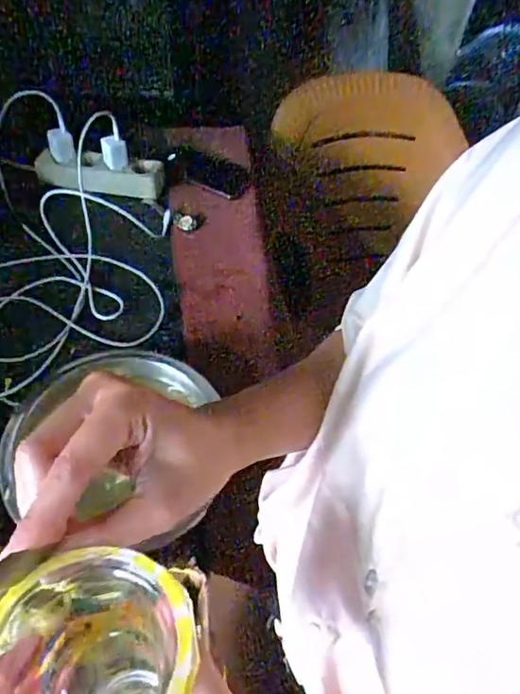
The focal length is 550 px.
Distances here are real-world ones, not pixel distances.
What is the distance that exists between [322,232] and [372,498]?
65.1 cm

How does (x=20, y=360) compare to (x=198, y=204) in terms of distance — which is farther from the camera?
(x=198, y=204)

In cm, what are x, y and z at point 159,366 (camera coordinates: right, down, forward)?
(-11.5, 2.2, 62.3)

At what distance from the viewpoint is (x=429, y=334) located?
28.1cm

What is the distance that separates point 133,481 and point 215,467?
4.4cm

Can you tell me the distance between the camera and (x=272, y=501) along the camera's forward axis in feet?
1.22

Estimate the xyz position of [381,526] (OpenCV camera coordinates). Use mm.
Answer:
(60, 89, 271)

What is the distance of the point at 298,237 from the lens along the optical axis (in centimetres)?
85.7

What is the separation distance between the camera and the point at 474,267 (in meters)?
0.27

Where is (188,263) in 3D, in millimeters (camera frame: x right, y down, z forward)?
(-105, -123, 805)

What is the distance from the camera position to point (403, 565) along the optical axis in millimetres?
258

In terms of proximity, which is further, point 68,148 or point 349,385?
point 68,148

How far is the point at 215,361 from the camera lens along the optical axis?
73.2cm

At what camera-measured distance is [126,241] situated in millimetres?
792

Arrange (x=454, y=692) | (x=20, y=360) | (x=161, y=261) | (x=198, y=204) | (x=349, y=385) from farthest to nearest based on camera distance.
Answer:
(x=198, y=204), (x=161, y=261), (x=20, y=360), (x=349, y=385), (x=454, y=692)

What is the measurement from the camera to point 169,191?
0.89 m

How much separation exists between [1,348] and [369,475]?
22.41 inches

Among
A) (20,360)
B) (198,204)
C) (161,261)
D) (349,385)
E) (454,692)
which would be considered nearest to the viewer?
(454,692)

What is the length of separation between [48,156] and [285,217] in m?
0.40

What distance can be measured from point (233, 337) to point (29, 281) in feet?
0.96

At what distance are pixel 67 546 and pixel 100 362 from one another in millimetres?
418

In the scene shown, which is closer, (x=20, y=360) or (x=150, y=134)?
(x=20, y=360)

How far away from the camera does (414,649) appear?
0.816 feet
